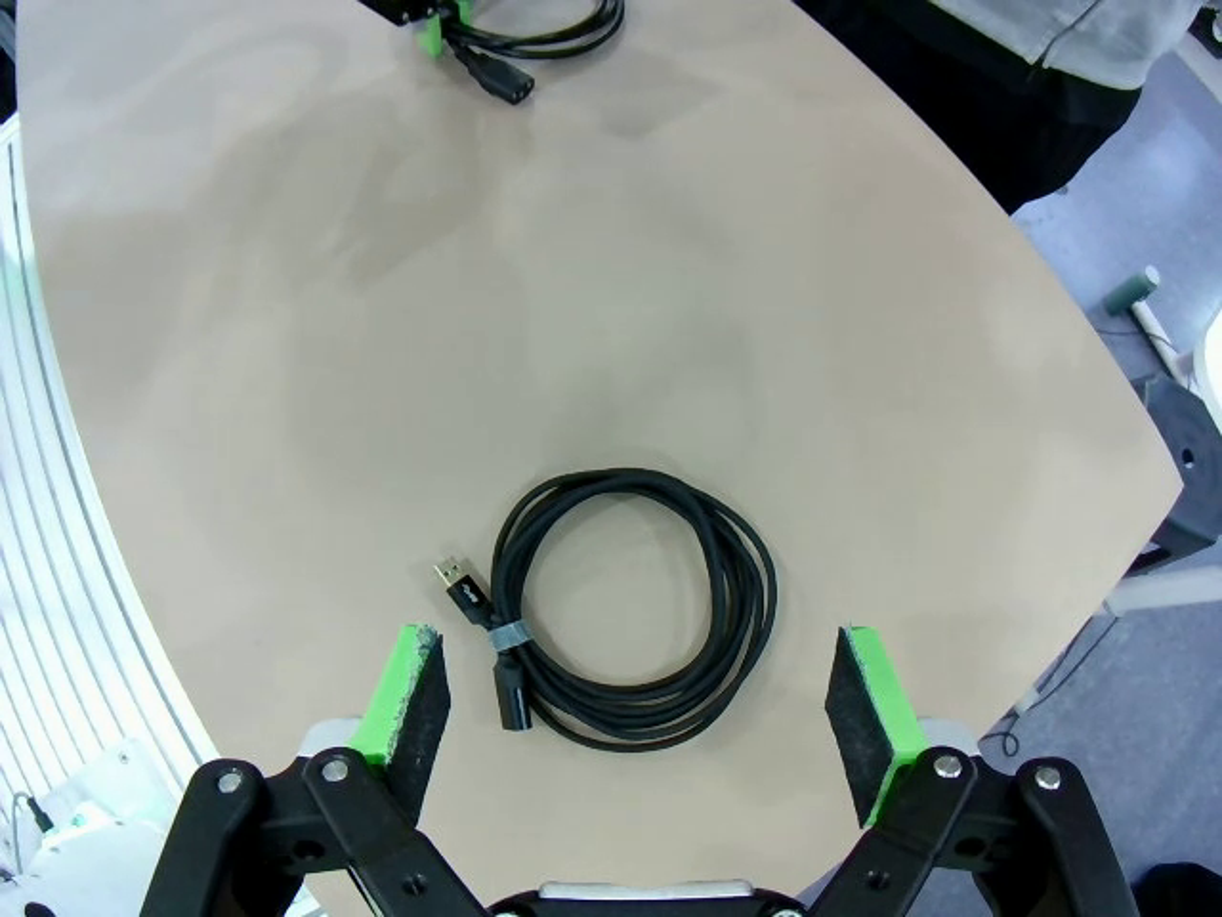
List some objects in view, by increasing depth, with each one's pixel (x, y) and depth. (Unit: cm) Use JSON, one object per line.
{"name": "coiled black USB cable", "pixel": [674, 709], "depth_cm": 31.9}
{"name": "green cylinder", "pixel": [1142, 285], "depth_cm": 124.9}

